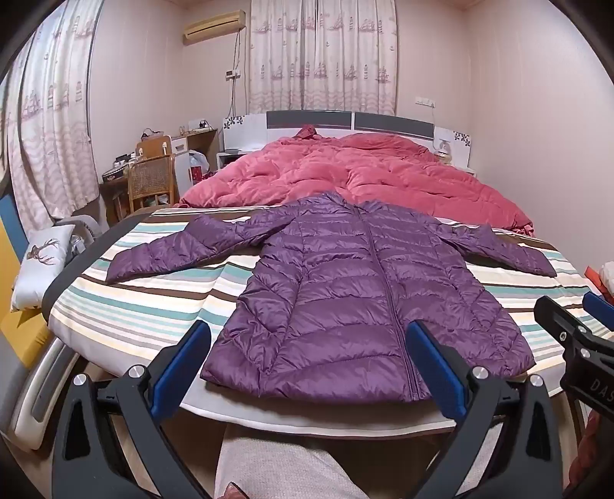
What's the camera depth reading for the point at (291, 165) (cm)? A rough figure will do.

109

How much more depth does the point at (279, 124) have than the point at (349, 278) (cm)? A rough figure will do.

189

How far off is the point at (329, 133) from whoever took this picture (cm)? A rough figure will do.

225

Tell me the distance between the camera and the striped sheet at (134, 307). I need it in cm. A rough figure will do.

34

Tell me the distance between the camera and the point at (259, 167). I need it in cm. A rough figure will do.

107

camera to the point at (212, 171) distance pls
I need it in cm. A rough figure will do.

254

